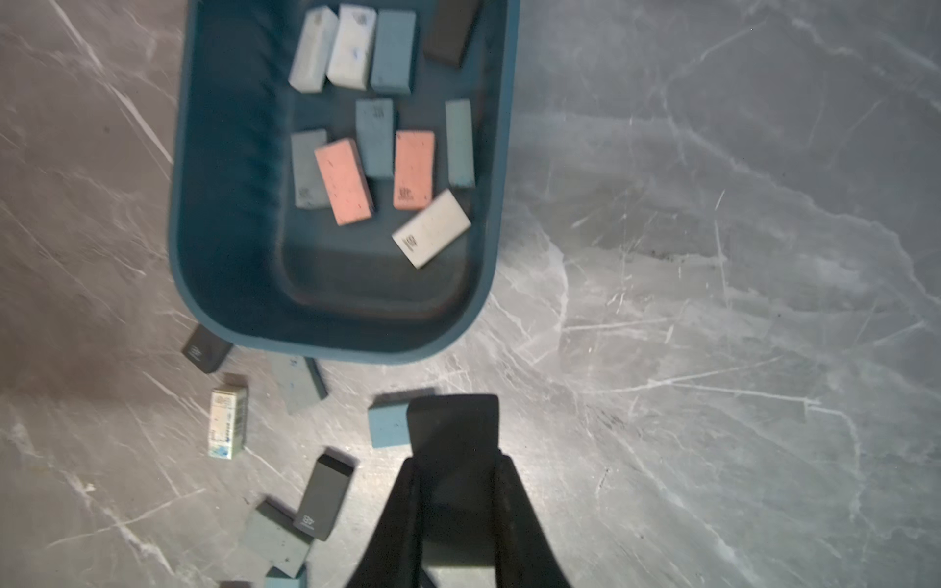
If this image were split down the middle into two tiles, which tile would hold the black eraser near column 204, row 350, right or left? Left
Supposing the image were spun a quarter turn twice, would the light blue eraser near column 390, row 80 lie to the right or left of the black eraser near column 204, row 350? Left
